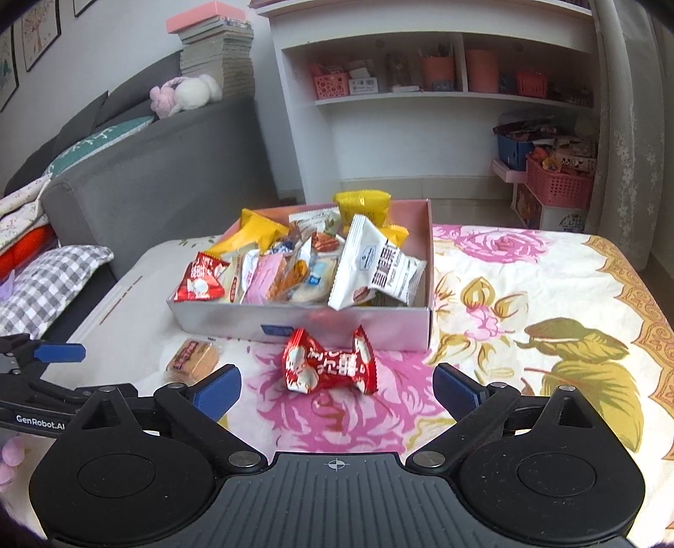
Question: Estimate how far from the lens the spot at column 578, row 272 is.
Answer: I'd say 27.9 cm.

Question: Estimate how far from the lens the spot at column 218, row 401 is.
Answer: I'd say 10.5 cm.

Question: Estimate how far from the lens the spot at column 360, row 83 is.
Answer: I'd say 84.6 cm.

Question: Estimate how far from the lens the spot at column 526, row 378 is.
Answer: I'd say 20.2 cm.

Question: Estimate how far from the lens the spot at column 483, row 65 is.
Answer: I'd say 68.6 cm.

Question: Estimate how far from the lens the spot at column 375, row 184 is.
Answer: I'd say 119.9 cm.

